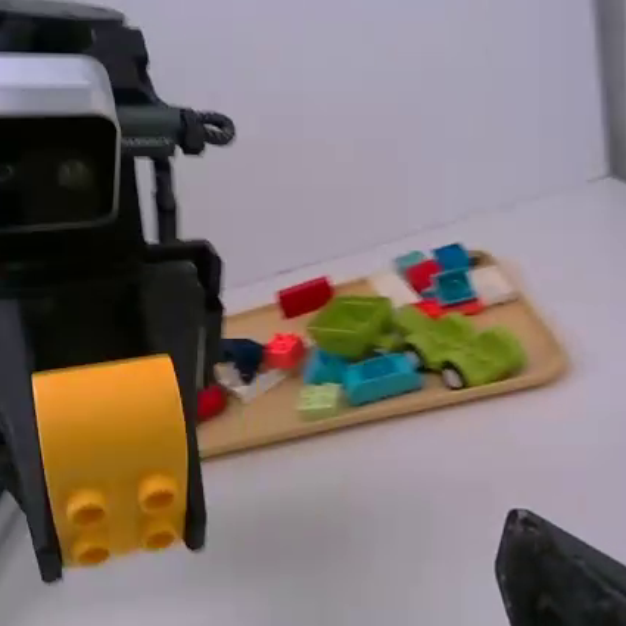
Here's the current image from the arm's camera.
**Question:** is the green car located at (489,357) left of the jaws
(yes/no)
**Answer:** no

**Question:** Is the brown wooden tray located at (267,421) less than 770 millimetres away from the gripper tips or not? (yes/no)
**Answer:** yes

**Question:** Tell me the along-axis distance from the gripper's tips to the green car located at (489,357). (Unit: mm)
**Answer:** 332

